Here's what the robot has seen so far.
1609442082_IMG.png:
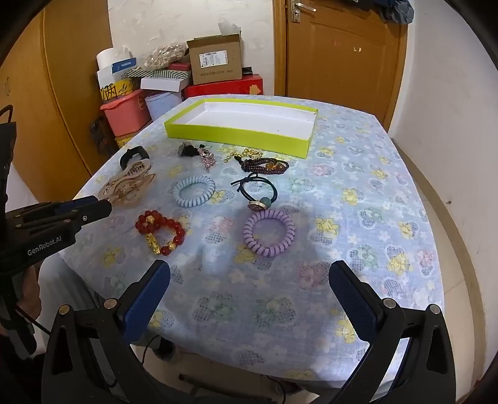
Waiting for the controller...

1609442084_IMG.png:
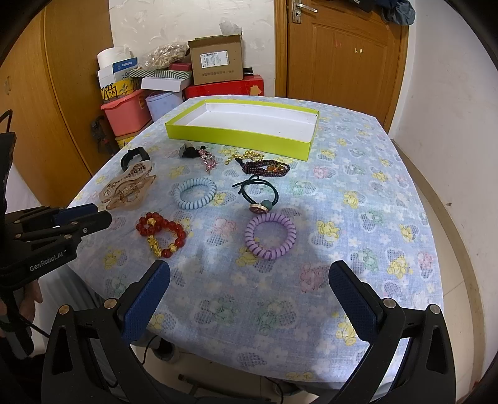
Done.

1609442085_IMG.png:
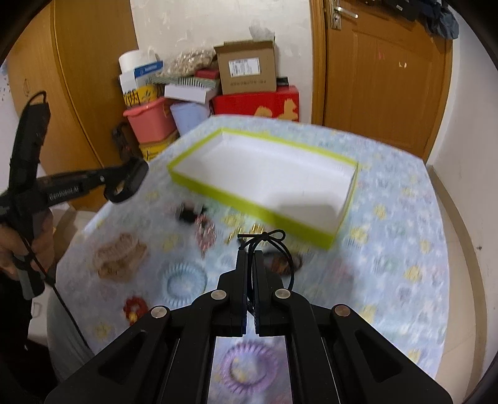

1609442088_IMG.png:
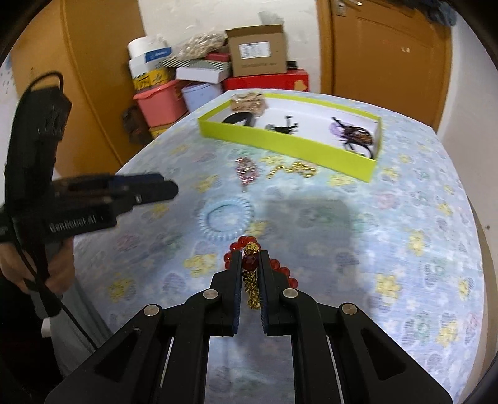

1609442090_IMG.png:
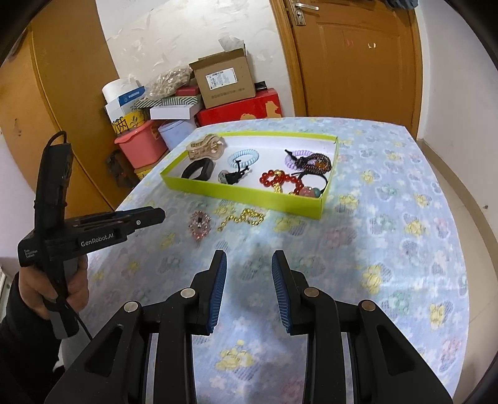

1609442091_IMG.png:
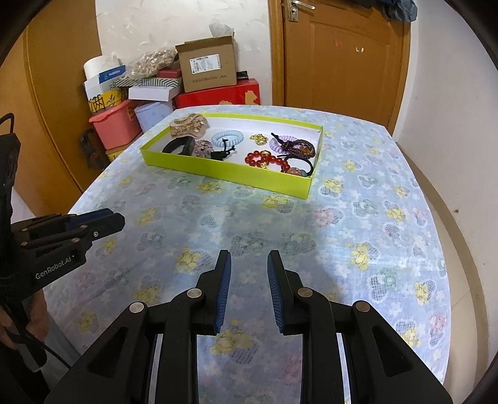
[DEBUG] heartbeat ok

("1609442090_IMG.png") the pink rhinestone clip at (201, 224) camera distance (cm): 24.6
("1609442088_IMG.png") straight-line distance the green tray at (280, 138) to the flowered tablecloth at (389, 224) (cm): 16.2
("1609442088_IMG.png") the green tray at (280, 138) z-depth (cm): 22.6
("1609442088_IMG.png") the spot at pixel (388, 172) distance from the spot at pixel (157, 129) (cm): 98.3
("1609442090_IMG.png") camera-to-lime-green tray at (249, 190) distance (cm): 22.8
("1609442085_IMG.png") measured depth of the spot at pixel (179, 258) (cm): 21.8
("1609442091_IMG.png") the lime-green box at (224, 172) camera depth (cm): 23.9
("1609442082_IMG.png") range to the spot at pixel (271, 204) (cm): 21.7
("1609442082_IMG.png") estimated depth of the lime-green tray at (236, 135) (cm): 29.1
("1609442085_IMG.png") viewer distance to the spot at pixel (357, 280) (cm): 17.3
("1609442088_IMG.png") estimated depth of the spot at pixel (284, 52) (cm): 61.9
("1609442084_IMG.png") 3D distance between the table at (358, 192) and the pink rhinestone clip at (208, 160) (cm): 22.3
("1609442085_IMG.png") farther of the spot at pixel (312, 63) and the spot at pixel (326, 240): spot at pixel (312, 63)
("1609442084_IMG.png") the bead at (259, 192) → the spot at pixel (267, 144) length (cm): 9.2
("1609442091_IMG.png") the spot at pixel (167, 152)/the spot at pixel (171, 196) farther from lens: spot at pixel (167, 152)
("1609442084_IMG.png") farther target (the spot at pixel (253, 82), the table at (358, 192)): spot at pixel (253, 82)
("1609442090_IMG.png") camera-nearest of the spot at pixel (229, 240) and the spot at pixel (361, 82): spot at pixel (229, 240)
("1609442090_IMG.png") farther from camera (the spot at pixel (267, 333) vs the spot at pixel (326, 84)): spot at pixel (326, 84)
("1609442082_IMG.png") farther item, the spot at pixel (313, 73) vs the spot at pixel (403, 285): spot at pixel (313, 73)
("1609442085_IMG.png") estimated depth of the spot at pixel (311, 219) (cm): 23.4
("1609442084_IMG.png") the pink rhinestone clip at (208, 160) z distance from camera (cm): 28.2
